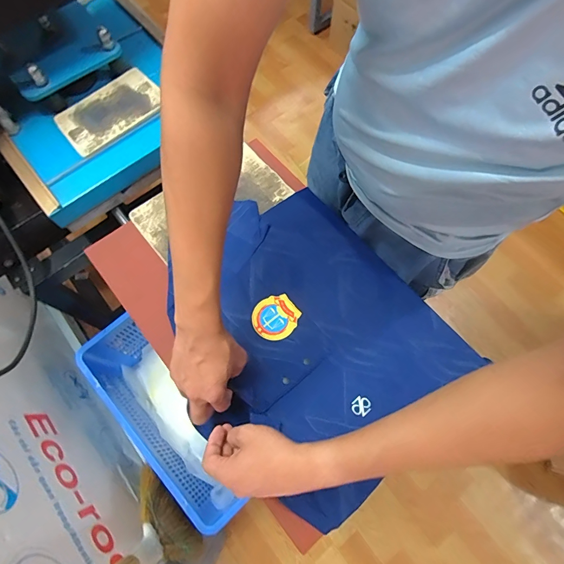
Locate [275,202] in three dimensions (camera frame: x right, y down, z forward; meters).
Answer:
(-0.013, -0.152, 0.679)

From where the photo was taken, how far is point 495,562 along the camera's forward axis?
114.3 centimetres

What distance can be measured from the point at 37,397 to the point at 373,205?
0.931m

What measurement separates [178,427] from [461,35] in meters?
1.269

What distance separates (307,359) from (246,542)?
0.922 m

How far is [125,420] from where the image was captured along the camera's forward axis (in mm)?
1039

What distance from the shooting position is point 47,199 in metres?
0.625

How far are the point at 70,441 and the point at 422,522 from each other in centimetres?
115.3

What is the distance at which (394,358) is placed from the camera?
1.923 ft

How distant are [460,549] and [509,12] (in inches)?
58.84

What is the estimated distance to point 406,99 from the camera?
300 mm

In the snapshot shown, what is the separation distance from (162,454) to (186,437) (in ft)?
0.597

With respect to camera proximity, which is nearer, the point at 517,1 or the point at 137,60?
the point at 517,1

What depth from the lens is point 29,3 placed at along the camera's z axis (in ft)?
1.780

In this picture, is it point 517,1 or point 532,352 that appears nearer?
point 517,1

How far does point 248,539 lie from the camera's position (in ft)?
3.770

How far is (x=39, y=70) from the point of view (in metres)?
0.633

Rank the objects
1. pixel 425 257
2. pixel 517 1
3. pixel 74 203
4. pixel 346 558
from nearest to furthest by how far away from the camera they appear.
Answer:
pixel 517 1, pixel 425 257, pixel 74 203, pixel 346 558

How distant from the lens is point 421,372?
57.5 centimetres

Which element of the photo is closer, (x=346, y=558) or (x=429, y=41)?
(x=429, y=41)

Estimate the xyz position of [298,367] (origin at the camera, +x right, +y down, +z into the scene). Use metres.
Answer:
(0.027, 0.138, 0.575)

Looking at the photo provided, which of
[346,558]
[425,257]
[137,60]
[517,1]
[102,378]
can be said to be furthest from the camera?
[346,558]

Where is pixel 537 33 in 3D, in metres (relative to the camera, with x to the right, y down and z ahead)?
(0.139, -0.135, 0.195)
